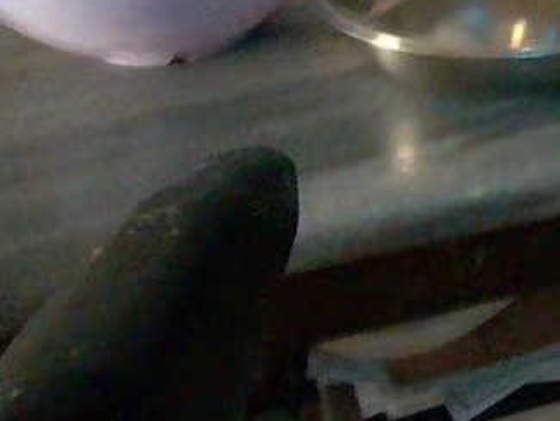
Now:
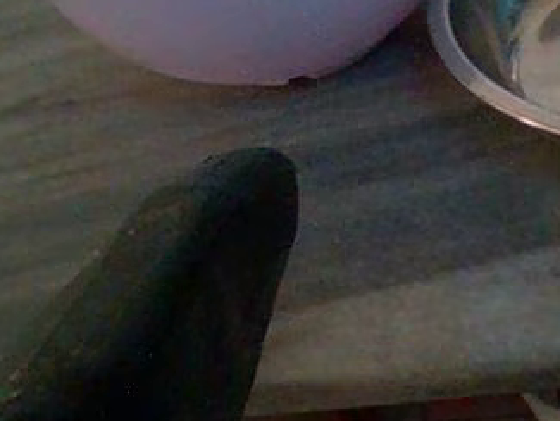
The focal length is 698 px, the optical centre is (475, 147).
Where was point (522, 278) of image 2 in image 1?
[402, 165]
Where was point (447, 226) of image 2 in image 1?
[335, 142]
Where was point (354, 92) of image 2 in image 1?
[232, 68]
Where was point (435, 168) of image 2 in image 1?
[316, 110]
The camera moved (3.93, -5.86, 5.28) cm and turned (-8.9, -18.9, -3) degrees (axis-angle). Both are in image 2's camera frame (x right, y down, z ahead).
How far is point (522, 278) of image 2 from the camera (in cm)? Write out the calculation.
In image 1: (402, 165)
Lens distortion: small
With the camera's turn undone = (402, 165) rotated by (8.9, 18.9, 3) degrees = (638, 57)
Shift in y = 57 - 278 = -221 px
Pixels from centre = 57 - 147 = -90 px
Depth = (focal length * move down - pixels from centre * move ahead) / shift = (698 * (-5.86) - (-90) * 5.28) / (-221) = (-4090.28 - (-475.2)) / (-221) = -3615.08 / (-221) = 16.4 cm
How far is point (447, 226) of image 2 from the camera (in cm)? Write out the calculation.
In image 1: (335, 142)
Lens distortion: small
With the camera's turn undone = (335, 142) rotated by (8.9, 18.9, 3) degrees = (571, 31)
Shift in y = 31 - 226 = -195 px
Pixels from centre = 31 - 147 = -116 px
Depth = (focal length * move down - pixels from centre * move ahead) / shift = (698 * (-5.86) - (-116) * 5.28) / (-195) = (-4090.28 - (-612.48)) / (-195) = -3477.8 / (-195) = 17.8 cm
